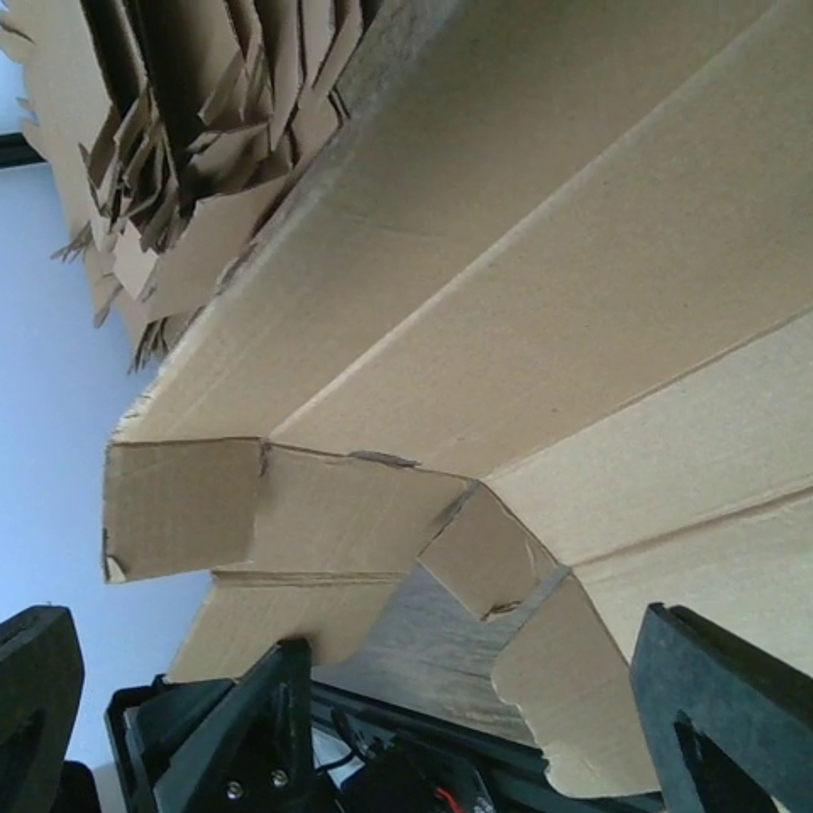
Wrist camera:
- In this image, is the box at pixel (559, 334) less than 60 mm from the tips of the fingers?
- no
